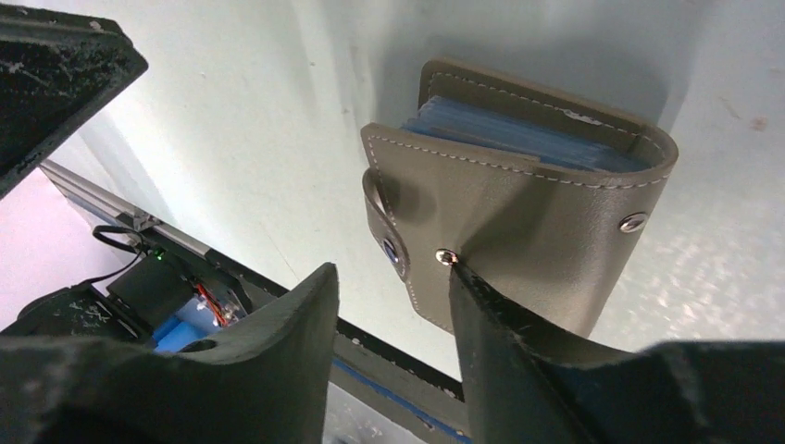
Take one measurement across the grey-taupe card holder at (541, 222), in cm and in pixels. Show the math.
True size ≈ 7.8 cm
Opposite edges: (369, 164), (629, 253)
Apparent size = √((629 − 369)² + (253 − 164)²) = 275 px
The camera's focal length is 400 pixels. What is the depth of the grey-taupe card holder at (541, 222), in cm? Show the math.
Depth = focal length × true size / apparent size = 400 × 7.8 / 275 = 11.3 cm
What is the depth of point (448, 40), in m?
0.108
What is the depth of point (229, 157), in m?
0.220
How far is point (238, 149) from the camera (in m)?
0.208
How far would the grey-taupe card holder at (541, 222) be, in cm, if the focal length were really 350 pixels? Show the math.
Depth = focal length × true size / apparent size = 350 × 7.8 / 275 = 9.9 cm
